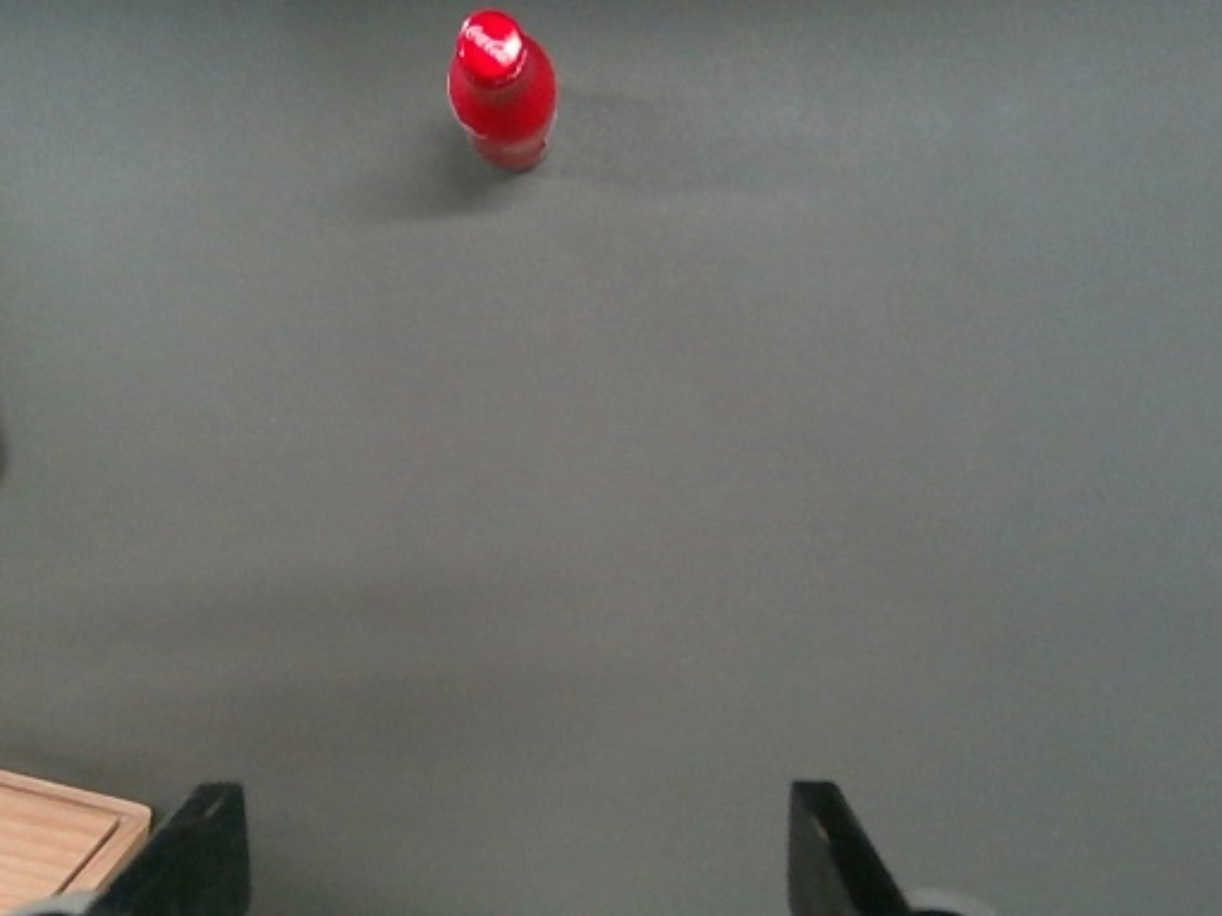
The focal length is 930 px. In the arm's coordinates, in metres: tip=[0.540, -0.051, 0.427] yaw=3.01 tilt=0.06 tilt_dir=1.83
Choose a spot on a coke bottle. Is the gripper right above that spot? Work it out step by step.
Coke bottle: at (505, 89)
Where the gripper would land: (536, 440)
Error right in the picture ≈ -0.006 m
Error up in the picture ≈ 0.173 m
Picture right, in the arm's axes = (cos(yaw), sin(yaw)) = (cos(3.01), sin(3.01)) = (-0.991, 0.131)
Picture up, in the arm's axes = (-sin(yaw), cos(yaw)) = (-0.131, -0.991)
Move = error right × picture right + error up × picture up = -0.006 × (-0.991, 0.131) + 0.173 × (-0.131, -0.991) = (-0.017, -0.172) m
Target = tip + move = (0.540, -0.051) + (-0.017, -0.172) = (0.523, -0.223) m
Length of the move = √((-0.017)² + (-0.172)²) = 0.173 m
Lined up (within 0.02 m)? 0.173 ≥ 0.02, so no
